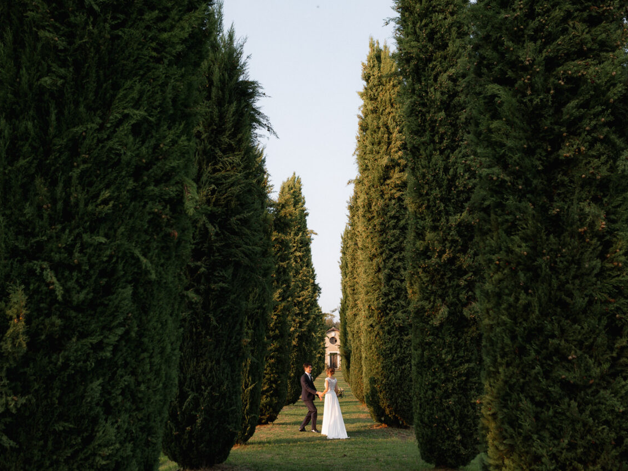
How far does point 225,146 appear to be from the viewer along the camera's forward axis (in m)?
8.75

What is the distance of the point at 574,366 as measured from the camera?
3.84 meters

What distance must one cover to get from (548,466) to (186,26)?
463 cm

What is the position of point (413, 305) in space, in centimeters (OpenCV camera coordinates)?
(166, 116, 808)

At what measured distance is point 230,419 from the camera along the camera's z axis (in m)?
7.67

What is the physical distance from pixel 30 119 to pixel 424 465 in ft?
26.7

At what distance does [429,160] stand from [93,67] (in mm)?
5949

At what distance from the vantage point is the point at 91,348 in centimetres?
343

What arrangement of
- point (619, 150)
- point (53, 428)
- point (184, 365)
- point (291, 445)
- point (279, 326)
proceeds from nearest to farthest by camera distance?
point (53, 428) < point (619, 150) < point (184, 365) < point (291, 445) < point (279, 326)

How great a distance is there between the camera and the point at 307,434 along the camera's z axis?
14022 millimetres

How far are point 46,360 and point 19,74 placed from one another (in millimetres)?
2050

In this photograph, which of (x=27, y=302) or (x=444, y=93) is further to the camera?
(x=444, y=93)

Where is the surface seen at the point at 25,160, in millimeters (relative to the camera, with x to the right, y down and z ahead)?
(-2012, -519, 3352)

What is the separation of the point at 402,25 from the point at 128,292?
7699mm

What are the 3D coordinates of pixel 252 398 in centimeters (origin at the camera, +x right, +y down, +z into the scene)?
(-133, 354, 1054)

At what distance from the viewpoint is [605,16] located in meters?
4.36

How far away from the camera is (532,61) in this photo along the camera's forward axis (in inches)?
172

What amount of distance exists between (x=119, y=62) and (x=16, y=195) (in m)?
1.31

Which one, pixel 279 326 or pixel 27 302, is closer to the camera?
pixel 27 302

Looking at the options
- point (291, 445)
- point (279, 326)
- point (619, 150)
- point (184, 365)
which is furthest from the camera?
point (279, 326)

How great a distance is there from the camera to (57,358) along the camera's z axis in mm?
3282

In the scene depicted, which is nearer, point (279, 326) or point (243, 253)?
point (243, 253)

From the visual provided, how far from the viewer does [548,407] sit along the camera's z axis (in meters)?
3.92
